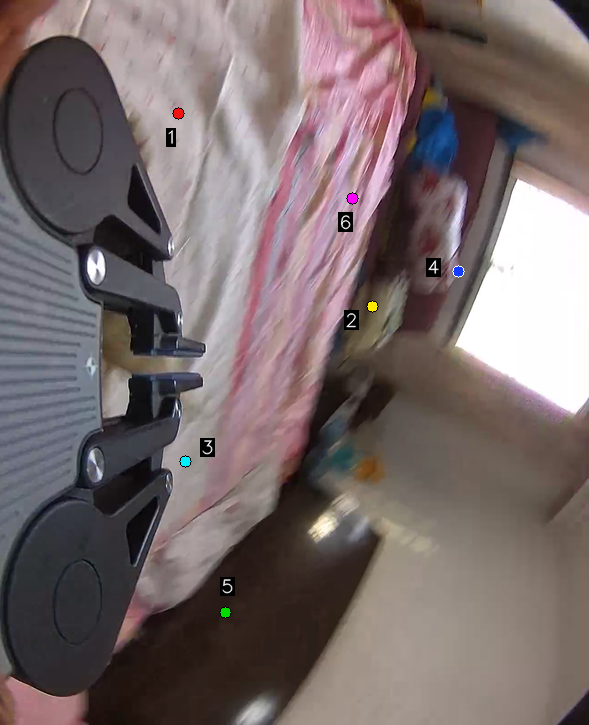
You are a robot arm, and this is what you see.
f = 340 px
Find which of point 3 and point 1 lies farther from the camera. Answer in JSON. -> {"estimate": "point 3"}
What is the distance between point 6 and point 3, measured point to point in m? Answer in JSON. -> {"estimate_m": 0.79}
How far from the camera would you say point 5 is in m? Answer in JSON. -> {"estimate_m": 1.00}
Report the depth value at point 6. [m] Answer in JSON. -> {"estimate_m": 0.82}
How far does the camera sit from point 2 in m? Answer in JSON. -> {"estimate_m": 1.61}
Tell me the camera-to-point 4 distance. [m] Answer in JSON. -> {"estimate_m": 1.89}
